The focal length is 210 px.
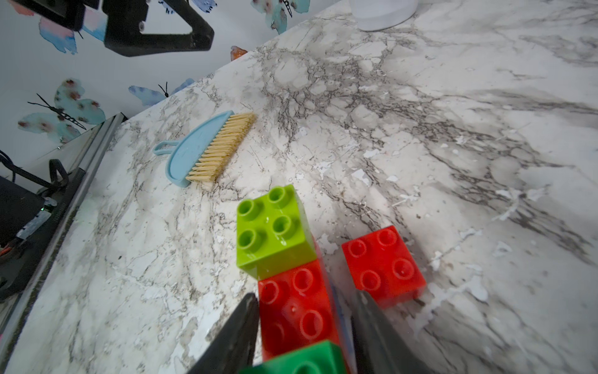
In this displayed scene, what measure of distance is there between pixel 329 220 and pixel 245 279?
0.233 feet

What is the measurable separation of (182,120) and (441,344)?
41.3cm

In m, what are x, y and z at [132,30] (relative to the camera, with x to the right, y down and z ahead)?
(-0.117, -0.100, 0.145)

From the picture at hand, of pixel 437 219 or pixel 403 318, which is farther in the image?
pixel 437 219

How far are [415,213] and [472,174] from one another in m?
0.05

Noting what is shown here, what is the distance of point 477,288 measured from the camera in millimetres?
104

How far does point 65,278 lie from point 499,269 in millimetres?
357

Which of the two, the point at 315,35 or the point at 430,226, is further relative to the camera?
the point at 315,35

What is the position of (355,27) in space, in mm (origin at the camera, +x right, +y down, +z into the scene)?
(94, -252, 358)

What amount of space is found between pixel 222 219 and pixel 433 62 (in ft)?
0.88

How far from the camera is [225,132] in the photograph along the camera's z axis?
262 millimetres

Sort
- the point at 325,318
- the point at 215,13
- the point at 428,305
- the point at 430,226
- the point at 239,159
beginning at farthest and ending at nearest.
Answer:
1. the point at 215,13
2. the point at 239,159
3. the point at 430,226
4. the point at 428,305
5. the point at 325,318

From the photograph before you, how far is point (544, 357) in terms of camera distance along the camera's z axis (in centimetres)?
8.5

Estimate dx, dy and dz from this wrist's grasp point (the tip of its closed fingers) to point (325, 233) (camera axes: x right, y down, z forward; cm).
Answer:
(1.7, -1.9, 5.3)

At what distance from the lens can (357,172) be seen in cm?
17.2

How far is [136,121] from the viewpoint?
44.0cm

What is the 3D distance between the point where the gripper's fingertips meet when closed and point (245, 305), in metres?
0.03

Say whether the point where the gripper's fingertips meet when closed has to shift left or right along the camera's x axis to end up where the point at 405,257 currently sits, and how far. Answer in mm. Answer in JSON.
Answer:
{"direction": "right", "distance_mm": 52}

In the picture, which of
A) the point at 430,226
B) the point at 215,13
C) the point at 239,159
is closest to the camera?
the point at 430,226

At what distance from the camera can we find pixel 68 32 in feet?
1.34

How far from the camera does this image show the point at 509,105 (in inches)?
6.45

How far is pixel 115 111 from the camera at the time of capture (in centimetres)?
50.4

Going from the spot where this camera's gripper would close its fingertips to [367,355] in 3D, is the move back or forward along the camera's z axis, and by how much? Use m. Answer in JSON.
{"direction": "back", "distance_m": 0.027}

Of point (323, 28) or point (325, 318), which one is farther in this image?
point (323, 28)

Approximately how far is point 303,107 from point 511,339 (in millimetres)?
244

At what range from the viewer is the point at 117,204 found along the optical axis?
0.26 m

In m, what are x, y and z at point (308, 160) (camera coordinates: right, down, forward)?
(0.008, -0.022, 0.198)
